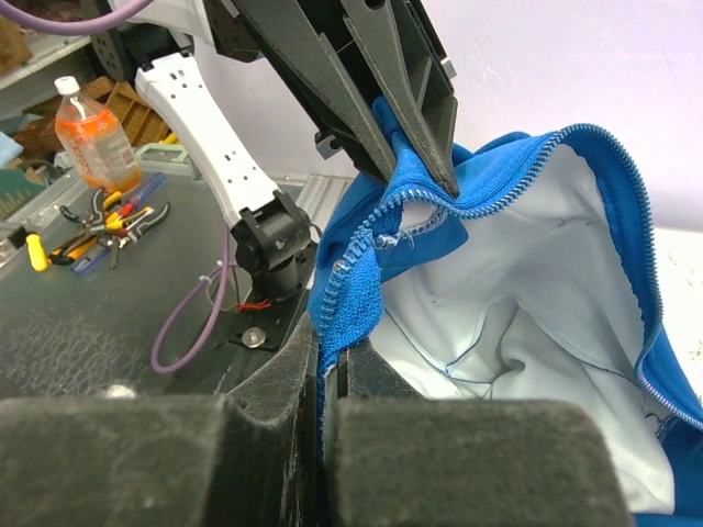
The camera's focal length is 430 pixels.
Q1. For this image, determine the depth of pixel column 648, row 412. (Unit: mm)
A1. About 334 mm

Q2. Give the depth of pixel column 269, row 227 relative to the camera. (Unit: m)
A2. About 0.493 m

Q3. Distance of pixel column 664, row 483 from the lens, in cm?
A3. About 31.5 cm

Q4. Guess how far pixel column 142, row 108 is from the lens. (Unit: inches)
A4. About 82.4 in

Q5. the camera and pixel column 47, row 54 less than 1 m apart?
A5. No

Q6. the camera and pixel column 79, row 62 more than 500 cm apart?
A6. No

